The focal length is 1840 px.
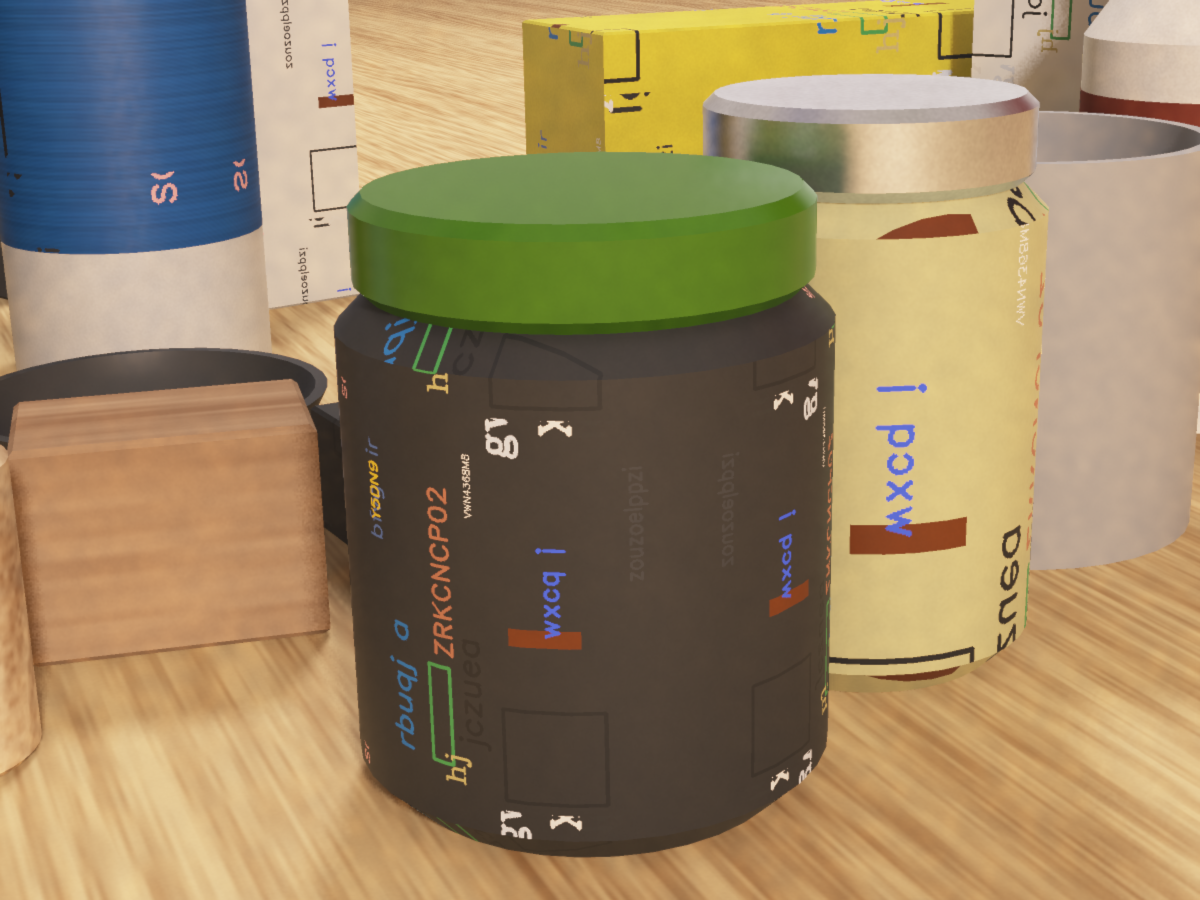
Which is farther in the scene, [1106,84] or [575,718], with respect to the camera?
[1106,84]

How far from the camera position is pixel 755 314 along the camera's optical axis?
257 millimetres

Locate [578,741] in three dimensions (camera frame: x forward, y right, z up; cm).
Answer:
(26.0, -0.3, -4.1)

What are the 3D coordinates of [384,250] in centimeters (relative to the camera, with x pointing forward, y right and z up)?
(25.5, -3.0, 2.8)

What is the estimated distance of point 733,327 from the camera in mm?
254

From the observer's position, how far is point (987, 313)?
0.994 feet

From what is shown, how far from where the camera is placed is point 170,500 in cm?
33.9

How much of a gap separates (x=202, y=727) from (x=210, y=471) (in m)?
0.05

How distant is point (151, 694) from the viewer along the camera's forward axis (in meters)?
0.33

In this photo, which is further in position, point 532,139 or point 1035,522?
point 532,139

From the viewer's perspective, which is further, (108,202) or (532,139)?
(532,139)

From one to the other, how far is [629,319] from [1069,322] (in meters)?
0.15

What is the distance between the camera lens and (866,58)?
0.56 meters

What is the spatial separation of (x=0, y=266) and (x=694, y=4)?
1458mm

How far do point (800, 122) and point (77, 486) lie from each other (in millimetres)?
145

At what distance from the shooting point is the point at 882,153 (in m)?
0.29

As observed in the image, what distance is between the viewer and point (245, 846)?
0.910 ft
